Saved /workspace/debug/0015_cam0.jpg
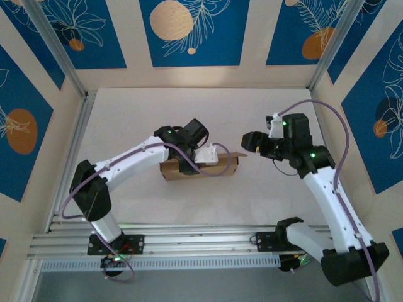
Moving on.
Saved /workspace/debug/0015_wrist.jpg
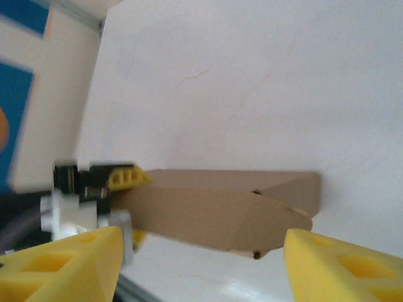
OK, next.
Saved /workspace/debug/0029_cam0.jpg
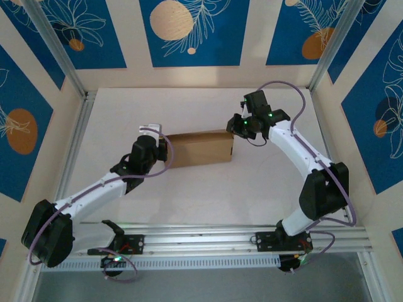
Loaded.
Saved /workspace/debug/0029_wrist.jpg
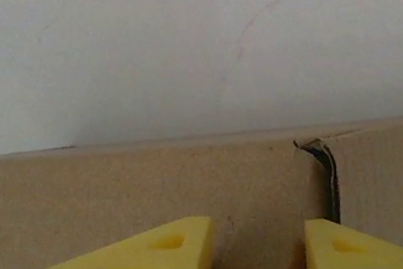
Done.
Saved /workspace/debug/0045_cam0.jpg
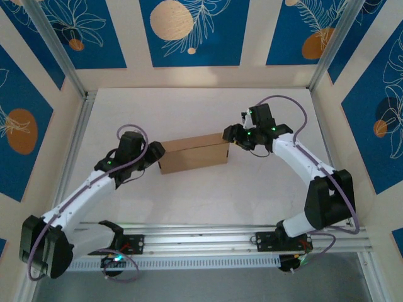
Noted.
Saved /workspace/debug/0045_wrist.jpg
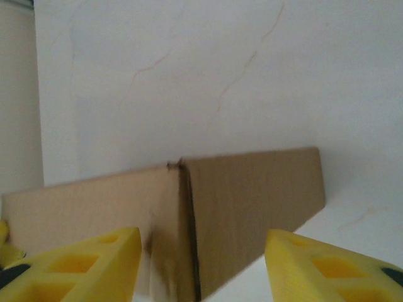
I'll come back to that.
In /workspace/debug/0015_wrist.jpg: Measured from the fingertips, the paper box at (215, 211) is 0.083 m away.
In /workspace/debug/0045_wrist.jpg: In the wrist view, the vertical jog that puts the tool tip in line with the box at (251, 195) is 0.003 m up.
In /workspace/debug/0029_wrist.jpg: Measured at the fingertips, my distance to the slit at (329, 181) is 0.018 m.
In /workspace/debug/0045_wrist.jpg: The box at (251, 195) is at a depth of 0.114 m.
